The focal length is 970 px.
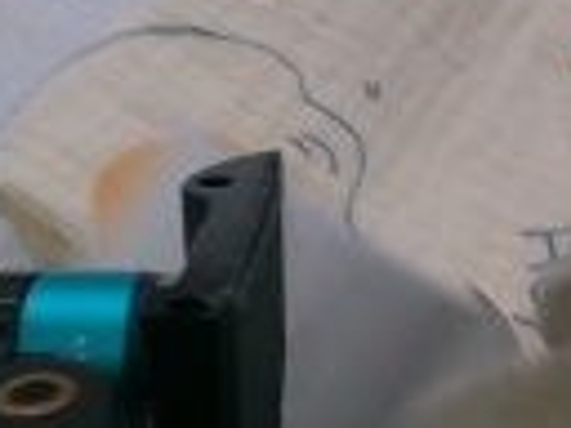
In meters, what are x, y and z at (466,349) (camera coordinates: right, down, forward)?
(0.031, 0.023, 0.164)

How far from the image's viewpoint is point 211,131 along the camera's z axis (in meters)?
0.20

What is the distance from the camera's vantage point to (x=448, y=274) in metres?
0.17

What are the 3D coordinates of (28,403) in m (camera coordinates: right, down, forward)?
(-0.018, 0.013, 0.070)

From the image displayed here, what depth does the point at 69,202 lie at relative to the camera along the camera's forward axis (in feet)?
0.60

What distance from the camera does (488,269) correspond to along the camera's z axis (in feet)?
0.58

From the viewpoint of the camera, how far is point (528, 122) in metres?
0.20

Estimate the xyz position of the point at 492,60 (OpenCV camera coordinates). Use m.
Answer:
(0.047, -0.035, 0.217)

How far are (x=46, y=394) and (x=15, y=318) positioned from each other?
1.2 centimetres

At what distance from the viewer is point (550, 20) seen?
0.22 meters

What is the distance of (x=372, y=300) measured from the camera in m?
0.17

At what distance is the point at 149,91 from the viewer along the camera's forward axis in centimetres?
20.2

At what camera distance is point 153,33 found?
0.698 ft
